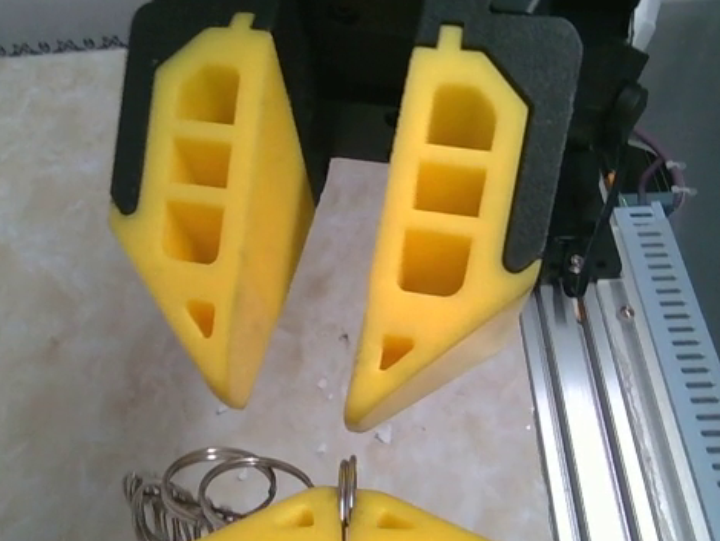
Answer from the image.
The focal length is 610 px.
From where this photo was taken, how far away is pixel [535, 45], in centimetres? Its depth is about 9.7 centimetres.
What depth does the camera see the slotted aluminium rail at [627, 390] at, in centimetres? Maybe 40.8 centimetres.
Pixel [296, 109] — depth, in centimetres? It's about 12.3 centimetres away.
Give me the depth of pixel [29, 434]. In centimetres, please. Maybe 41.7 centimetres.
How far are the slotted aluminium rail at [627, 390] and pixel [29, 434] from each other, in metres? I get 0.420 metres.
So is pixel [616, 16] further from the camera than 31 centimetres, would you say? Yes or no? No
